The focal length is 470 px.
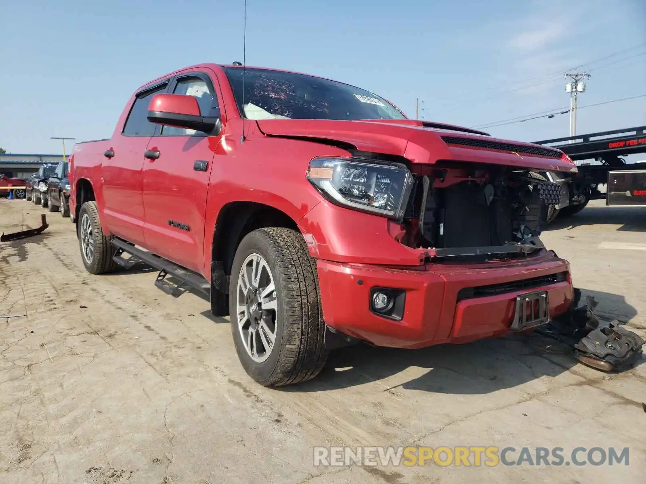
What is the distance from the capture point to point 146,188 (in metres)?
3.87

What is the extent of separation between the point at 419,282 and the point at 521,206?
126 centimetres

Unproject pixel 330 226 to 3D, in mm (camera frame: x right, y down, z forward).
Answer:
(33, -71, 2125)

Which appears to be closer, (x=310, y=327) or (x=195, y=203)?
(x=310, y=327)

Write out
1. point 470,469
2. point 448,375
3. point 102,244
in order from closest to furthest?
1. point 470,469
2. point 448,375
3. point 102,244

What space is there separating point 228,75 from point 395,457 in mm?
2627

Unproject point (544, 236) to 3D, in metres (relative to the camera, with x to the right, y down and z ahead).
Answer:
(3.94, -0.10, 8.45)

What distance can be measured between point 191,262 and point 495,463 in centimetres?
226

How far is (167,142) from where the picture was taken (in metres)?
3.62

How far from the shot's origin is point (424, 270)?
2.14 metres

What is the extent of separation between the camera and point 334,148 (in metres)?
2.26

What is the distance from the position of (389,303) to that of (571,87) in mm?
47083

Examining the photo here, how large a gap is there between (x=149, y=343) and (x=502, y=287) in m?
2.36

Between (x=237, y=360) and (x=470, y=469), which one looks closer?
(x=470, y=469)

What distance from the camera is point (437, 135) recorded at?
86.7 inches

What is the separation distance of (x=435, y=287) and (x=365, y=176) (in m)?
0.59

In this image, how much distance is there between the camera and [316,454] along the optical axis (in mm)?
2020

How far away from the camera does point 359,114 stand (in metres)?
3.54

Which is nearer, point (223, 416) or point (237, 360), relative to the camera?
point (223, 416)

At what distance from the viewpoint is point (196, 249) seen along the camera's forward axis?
3168mm

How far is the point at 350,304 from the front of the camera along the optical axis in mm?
2098

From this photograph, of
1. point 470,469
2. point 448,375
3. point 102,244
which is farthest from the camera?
point 102,244

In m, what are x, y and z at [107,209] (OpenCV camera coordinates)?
(-2.24, -0.34, 4.93)
